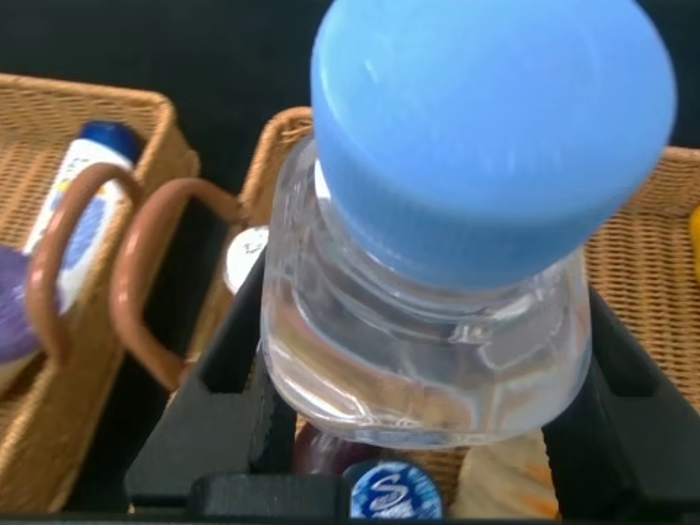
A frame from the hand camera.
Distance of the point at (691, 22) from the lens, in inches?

Looks like 18.0 inches.

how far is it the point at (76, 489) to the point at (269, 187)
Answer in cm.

Estimated: 22.9 centimetres.

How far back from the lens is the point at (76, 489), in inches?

11.8 inches or so.

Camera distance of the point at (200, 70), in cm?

It's 47.5 centimetres away.

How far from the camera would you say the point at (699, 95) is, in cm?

About 41.9 centimetres from the camera.

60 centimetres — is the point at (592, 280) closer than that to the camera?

Yep

